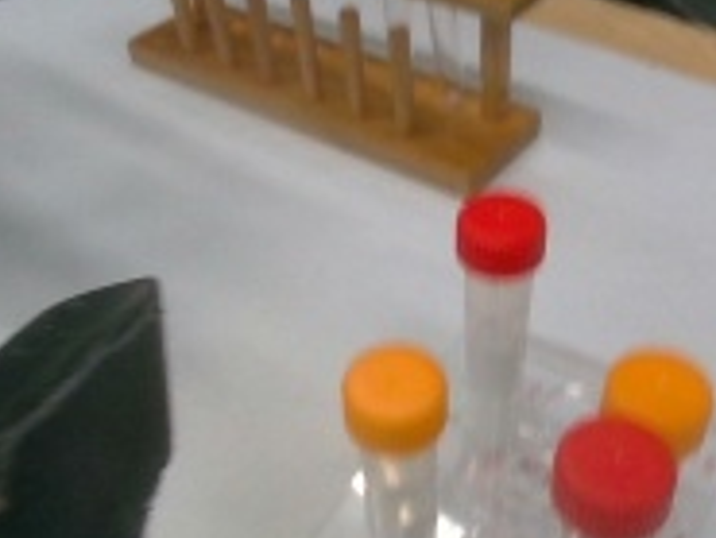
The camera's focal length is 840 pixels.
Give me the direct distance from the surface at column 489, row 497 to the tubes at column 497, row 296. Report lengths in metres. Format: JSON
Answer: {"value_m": 0.050}
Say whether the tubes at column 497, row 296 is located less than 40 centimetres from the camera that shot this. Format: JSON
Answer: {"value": true}
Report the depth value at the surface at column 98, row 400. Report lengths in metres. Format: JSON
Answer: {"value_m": 0.076}
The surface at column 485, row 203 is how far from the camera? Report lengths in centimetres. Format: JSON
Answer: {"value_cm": 19.4}
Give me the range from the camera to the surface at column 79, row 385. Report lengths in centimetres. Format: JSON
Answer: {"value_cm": 7.3}
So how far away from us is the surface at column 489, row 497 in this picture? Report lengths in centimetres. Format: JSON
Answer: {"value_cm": 20.3}
